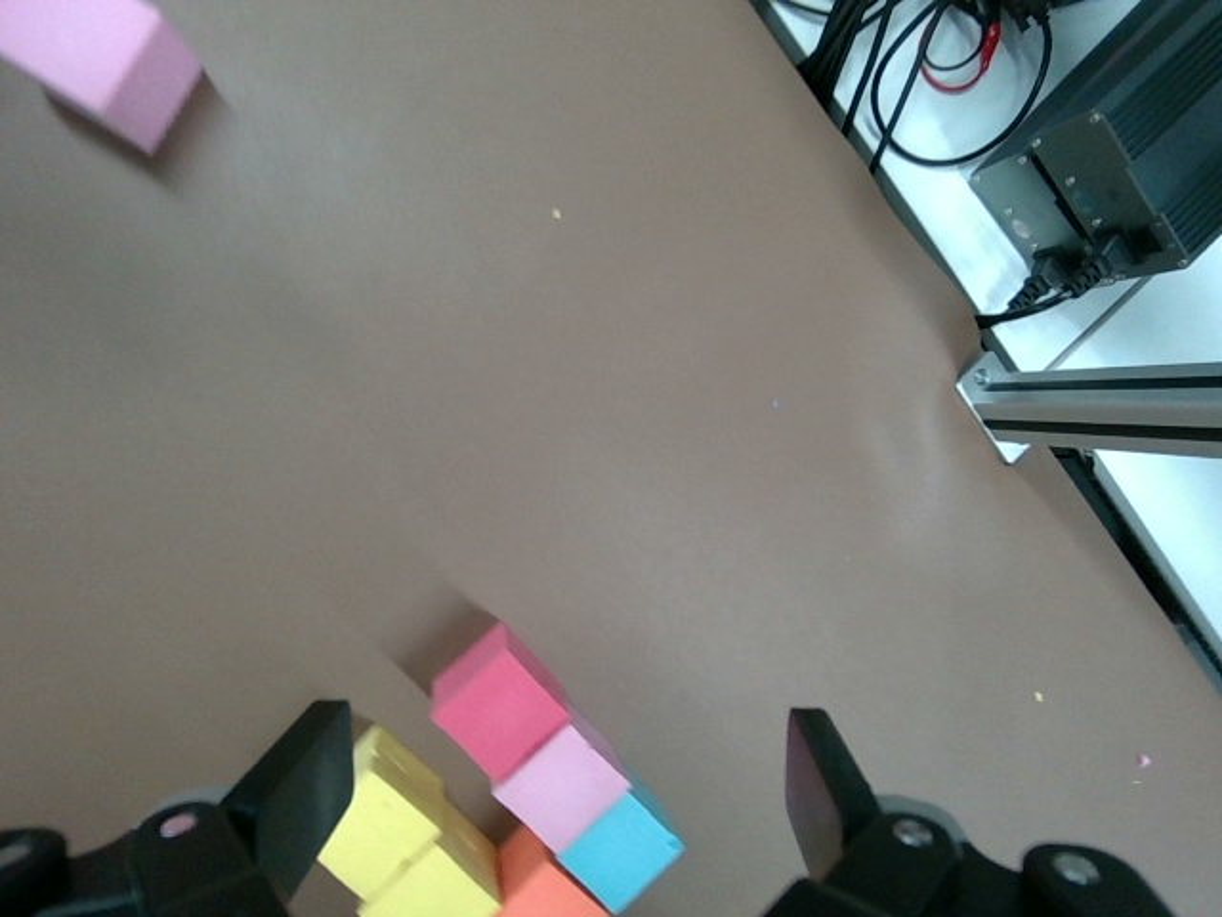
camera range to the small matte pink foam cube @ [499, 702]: 43.7 cm
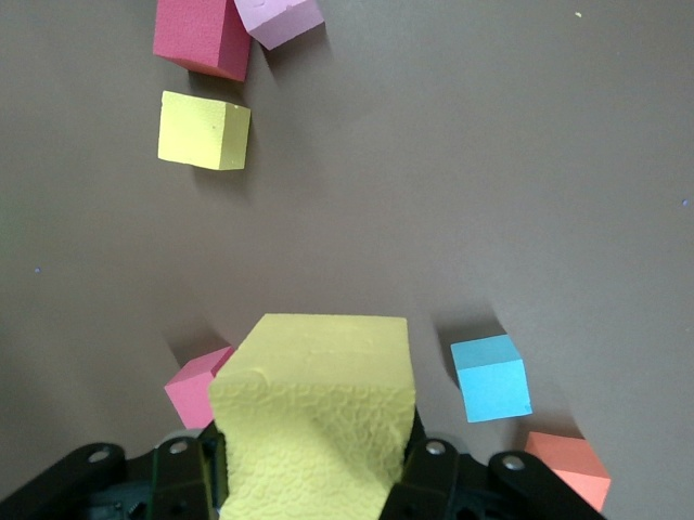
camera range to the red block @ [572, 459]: 42.5 cm
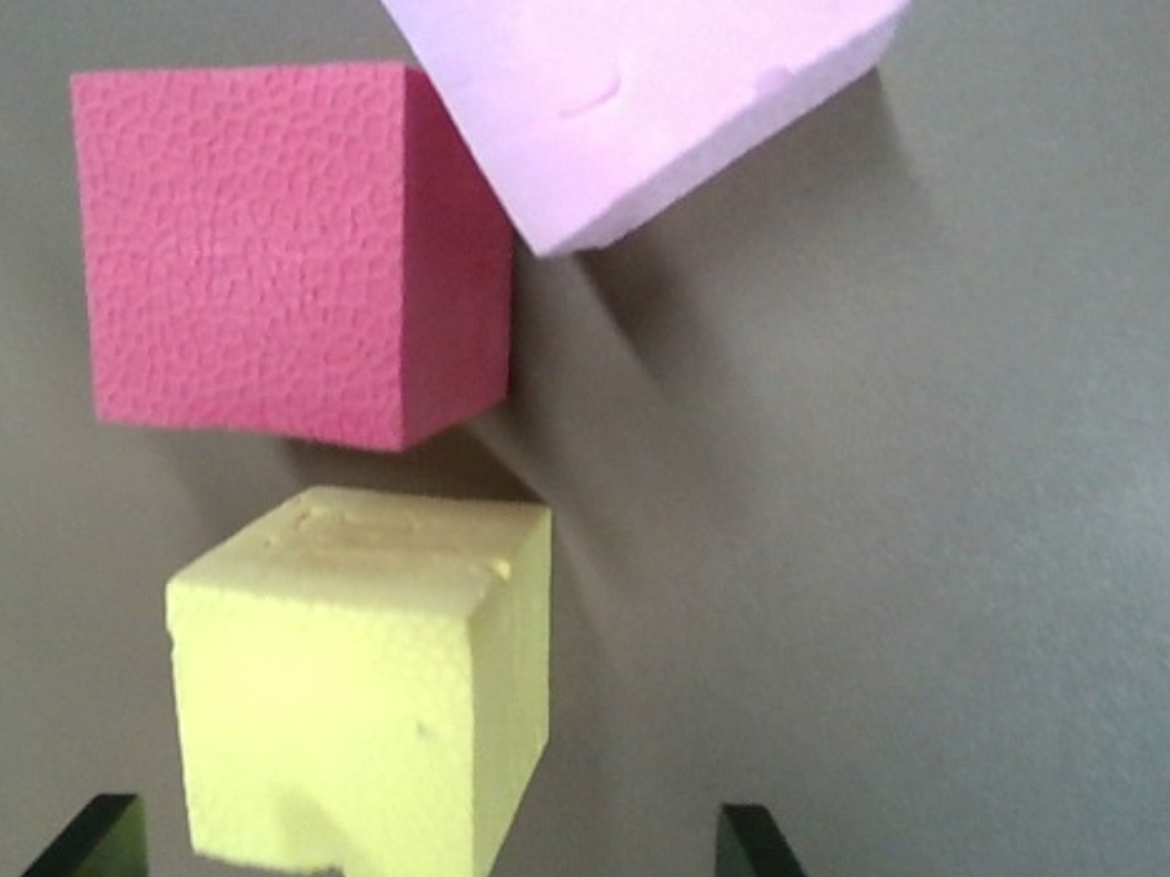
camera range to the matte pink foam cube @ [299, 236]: 15.4 cm
